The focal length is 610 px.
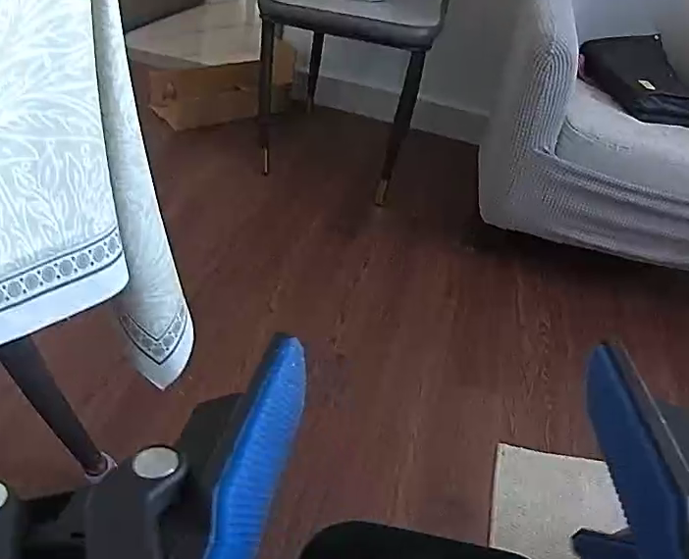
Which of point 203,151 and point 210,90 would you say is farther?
point 210,90

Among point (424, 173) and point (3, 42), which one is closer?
point (3, 42)

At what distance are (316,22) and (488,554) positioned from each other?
1.089m

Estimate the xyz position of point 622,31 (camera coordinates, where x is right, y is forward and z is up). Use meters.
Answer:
(0.702, 1.325, 0.626)

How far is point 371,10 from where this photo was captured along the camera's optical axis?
1.237 meters

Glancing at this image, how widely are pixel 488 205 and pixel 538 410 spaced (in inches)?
17.71

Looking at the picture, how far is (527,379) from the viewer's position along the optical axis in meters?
1.028

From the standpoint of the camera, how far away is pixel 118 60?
38.2 centimetres

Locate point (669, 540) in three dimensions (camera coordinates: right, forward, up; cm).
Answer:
(4.1, 6.7, -3.7)

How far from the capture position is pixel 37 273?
1.225ft

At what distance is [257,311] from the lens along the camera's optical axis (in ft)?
3.576

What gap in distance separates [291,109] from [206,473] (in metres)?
1.772

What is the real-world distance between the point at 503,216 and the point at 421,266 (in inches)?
7.82

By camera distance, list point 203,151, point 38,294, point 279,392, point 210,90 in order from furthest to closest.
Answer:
point 210,90 → point 203,151 → point 38,294 → point 279,392

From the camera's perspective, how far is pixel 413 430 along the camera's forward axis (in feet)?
3.023

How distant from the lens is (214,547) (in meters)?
0.077

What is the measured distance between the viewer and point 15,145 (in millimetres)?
326

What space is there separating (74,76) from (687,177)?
1082mm

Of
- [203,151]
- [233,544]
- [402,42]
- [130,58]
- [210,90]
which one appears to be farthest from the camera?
[130,58]

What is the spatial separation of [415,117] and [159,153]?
76.6cm

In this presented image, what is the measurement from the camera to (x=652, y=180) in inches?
40.97

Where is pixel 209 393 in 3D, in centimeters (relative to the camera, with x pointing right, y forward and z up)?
(-21.5, 92.8, -18.2)

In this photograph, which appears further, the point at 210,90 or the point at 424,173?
the point at 210,90
